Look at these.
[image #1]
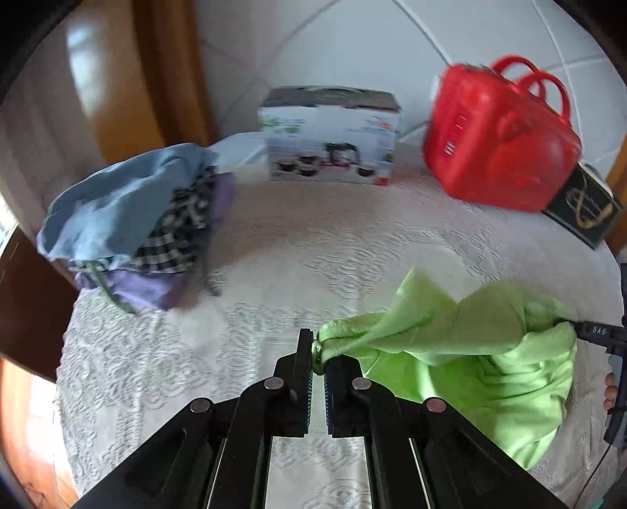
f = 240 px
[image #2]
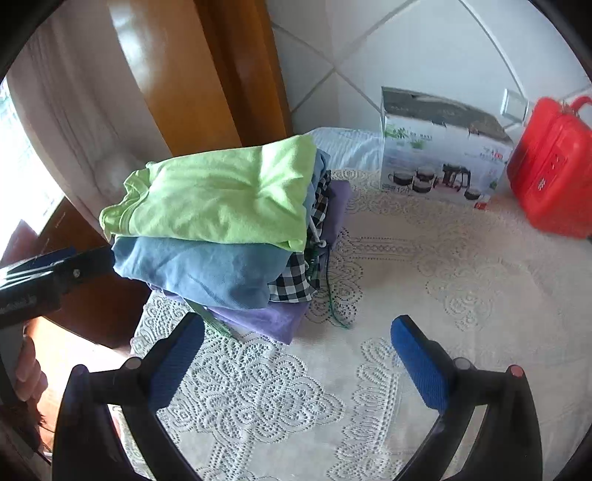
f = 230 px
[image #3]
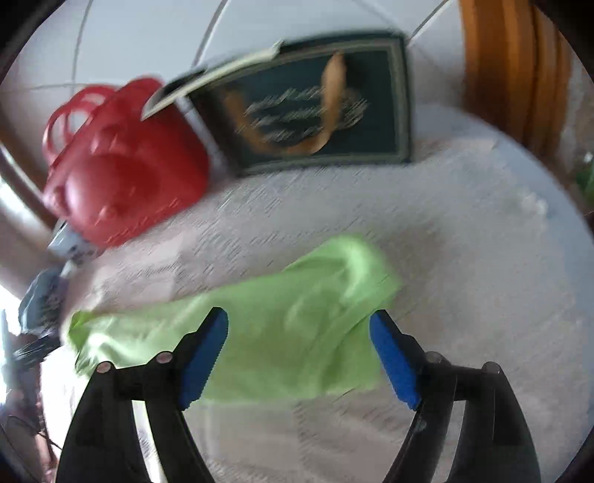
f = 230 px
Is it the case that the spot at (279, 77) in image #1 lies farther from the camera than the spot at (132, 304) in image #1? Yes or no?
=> yes
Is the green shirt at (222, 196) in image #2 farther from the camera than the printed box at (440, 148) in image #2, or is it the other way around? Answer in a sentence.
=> That's the printed box.
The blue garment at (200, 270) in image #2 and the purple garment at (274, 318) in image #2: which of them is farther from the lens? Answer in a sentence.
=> That's the purple garment.
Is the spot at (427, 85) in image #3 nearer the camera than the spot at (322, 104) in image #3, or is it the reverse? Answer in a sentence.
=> The spot at (322, 104) in image #3 is closer to the camera.
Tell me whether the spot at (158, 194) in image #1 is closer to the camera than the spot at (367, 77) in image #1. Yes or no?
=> yes
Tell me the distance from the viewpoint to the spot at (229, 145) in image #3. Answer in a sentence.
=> That's 25.0 centimeters.
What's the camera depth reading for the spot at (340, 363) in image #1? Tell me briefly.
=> 9.1 centimeters.
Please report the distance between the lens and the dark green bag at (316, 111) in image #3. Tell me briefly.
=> About 20.4 centimeters.
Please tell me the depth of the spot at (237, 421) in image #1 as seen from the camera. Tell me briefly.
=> Roughly 5.6 centimeters.
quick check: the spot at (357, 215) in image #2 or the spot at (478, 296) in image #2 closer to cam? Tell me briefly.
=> Looks like the spot at (478, 296) in image #2.
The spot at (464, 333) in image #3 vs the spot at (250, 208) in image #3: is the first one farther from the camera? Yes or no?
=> no
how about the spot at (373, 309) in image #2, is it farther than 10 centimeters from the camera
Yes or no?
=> yes
